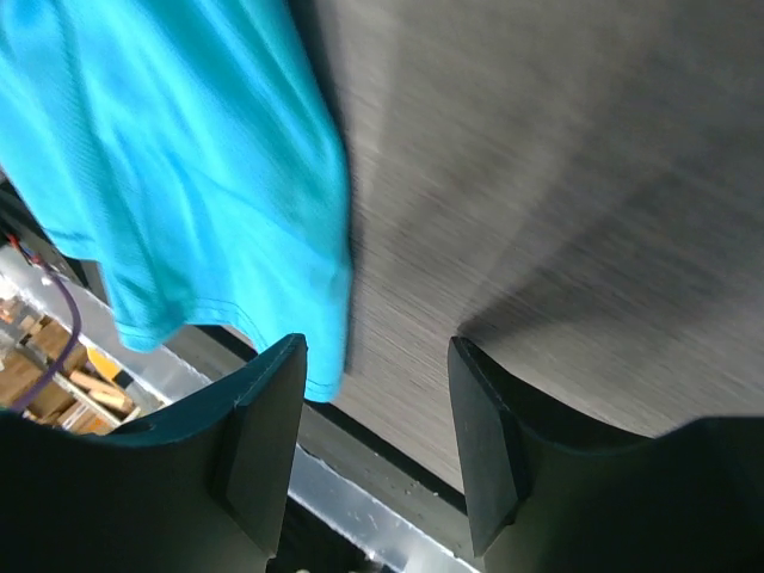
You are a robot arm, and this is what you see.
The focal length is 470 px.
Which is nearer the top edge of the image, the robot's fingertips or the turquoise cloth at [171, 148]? The turquoise cloth at [171, 148].
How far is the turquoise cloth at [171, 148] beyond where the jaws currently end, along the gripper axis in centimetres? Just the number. 5
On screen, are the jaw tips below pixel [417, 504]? Nope.
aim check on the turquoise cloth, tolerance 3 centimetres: Nope.
